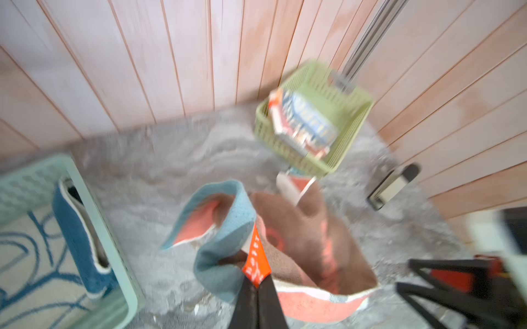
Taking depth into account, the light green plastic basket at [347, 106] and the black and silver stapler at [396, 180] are 9.3 inches apart.
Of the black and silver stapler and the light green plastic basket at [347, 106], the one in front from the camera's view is the black and silver stapler.
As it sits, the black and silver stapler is 2.3 inches tall.
